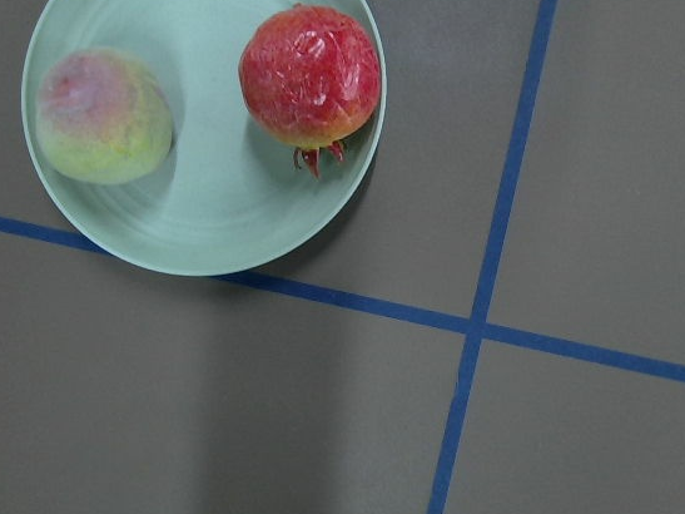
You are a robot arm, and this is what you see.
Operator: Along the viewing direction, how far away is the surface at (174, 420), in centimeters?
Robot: ~38.3 centimeters.
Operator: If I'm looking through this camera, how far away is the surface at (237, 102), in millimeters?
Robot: ~373 millimeters.
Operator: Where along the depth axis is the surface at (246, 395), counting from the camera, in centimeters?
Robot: ~38.0 centimeters.
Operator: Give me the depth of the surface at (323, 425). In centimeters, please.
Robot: ~37.7 centimeters.
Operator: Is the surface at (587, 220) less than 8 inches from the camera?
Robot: No.
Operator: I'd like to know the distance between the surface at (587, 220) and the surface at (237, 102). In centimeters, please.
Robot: ~23.5 centimeters.
